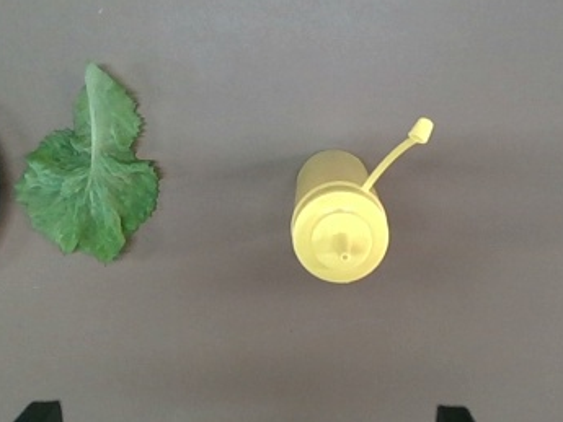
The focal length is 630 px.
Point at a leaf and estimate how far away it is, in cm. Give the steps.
Pixel: (88, 193)
Edges: (53, 240), (138, 112)
Size in the image = √((138 − 53)² + (240 − 112)²) = 154 px
Physical size ≈ 14.1 cm
Depth = focal length × physical size / size in the image = 630 × 14.1 / 154 = 57.7 cm
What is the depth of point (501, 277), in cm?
57.7
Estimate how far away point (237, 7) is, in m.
0.53
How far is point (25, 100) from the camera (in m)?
0.55
